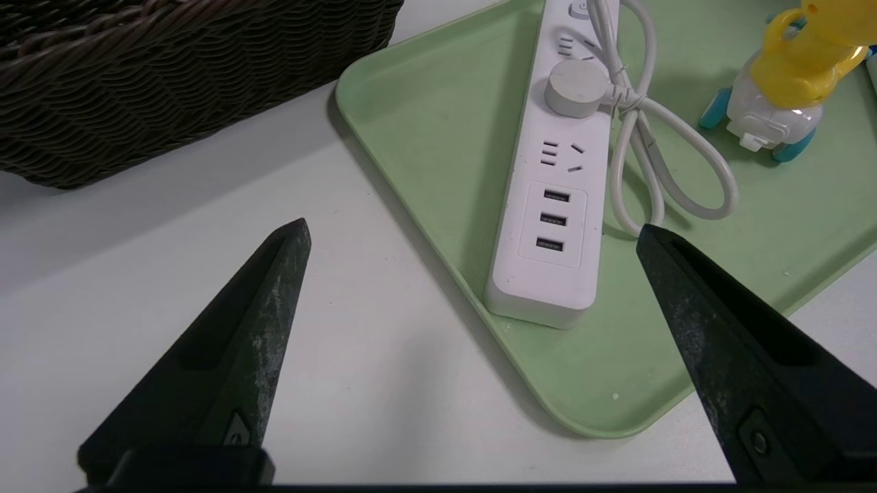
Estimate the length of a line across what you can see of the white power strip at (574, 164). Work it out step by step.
Real size ≈ 4.7 cm
Endpoints: (516, 153), (606, 171)
Apparent size = √((606 - 516)² + (171 - 153)²) = 92 px
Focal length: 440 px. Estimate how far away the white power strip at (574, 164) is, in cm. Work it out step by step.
Depth = focal length · real size / apparent size = 440 · 4.7 / 92 = 22.5 cm
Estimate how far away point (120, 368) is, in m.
0.213
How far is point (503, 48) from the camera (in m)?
0.310
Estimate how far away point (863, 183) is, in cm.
26.3
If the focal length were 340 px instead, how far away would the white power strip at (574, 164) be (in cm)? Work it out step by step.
Depth = focal length · real size / apparent size = 340 · 4.7 / 92 = 17.4 cm
